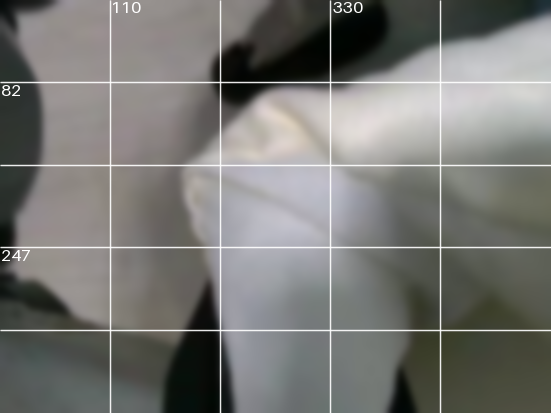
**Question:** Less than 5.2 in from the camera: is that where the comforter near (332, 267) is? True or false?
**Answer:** true

